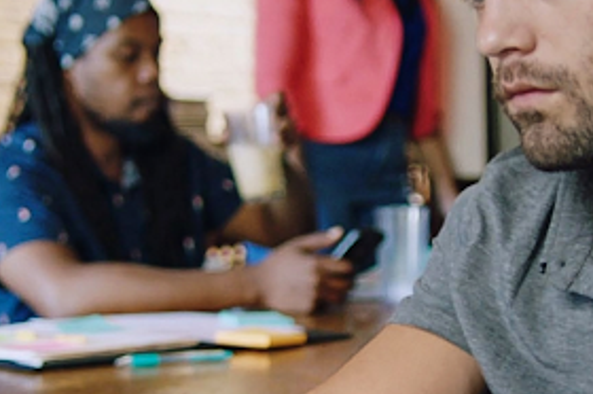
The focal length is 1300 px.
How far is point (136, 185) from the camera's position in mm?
2402

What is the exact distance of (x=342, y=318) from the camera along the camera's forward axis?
5.90 feet

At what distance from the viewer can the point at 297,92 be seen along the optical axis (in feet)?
9.29

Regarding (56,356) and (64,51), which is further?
(64,51)

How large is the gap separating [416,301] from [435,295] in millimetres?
20

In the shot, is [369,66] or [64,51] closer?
[64,51]

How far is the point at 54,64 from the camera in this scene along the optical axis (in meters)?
2.39

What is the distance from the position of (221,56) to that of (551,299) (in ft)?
17.5

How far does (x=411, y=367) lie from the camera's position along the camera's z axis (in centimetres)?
113

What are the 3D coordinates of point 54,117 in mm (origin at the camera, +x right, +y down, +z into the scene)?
(-426, -139, 2335)

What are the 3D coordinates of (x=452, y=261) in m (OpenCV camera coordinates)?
(0.14, 0.06, 1.19)

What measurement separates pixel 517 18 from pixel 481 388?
1.10 ft

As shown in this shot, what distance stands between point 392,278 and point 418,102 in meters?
1.11

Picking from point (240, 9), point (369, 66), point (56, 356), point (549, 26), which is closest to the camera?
point (549, 26)

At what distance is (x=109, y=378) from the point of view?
1349 millimetres

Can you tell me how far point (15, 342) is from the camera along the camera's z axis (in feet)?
4.91

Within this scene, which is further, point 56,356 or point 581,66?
point 56,356

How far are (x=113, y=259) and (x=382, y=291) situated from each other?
0.52 metres

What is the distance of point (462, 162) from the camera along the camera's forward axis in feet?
14.0

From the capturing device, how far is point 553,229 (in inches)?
45.0

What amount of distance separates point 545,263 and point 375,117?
5.68 ft

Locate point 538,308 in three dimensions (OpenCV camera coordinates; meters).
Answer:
(0.21, 0.10, 1.11)

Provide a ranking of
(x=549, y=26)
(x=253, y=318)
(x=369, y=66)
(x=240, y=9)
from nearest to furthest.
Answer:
(x=549, y=26)
(x=253, y=318)
(x=369, y=66)
(x=240, y=9)
